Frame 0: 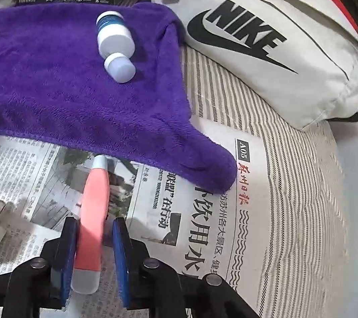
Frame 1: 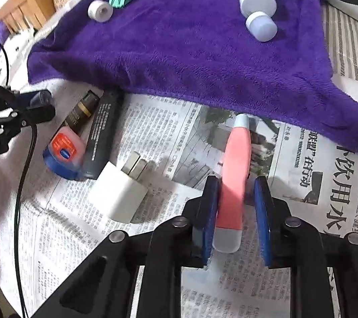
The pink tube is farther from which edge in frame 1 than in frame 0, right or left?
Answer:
Left.
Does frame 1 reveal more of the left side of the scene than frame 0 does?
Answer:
Yes.
